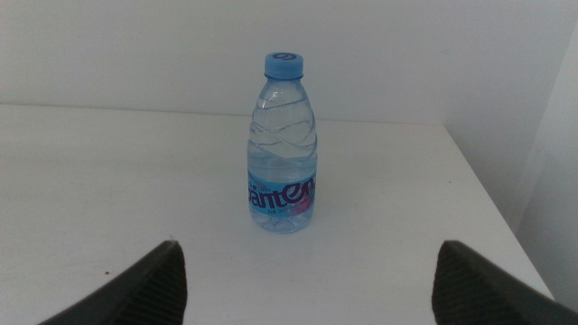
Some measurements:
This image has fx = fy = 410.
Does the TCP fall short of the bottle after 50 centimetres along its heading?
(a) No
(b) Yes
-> a
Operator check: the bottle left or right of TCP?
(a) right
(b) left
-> b
